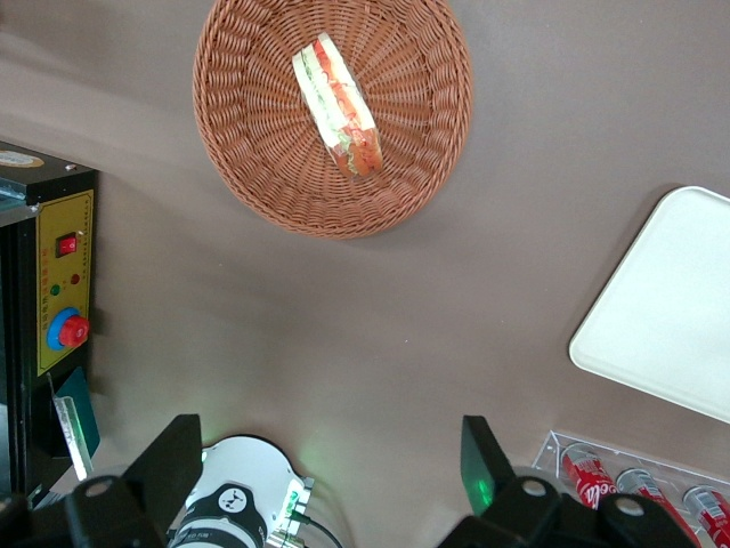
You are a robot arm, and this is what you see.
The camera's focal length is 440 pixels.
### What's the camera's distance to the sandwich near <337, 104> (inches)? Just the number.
16.1

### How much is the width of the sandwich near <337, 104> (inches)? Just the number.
1.9

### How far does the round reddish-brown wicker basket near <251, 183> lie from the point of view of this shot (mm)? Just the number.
511

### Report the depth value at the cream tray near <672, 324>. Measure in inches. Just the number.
22.8

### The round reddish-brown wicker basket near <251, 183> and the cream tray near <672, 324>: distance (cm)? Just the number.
56.6

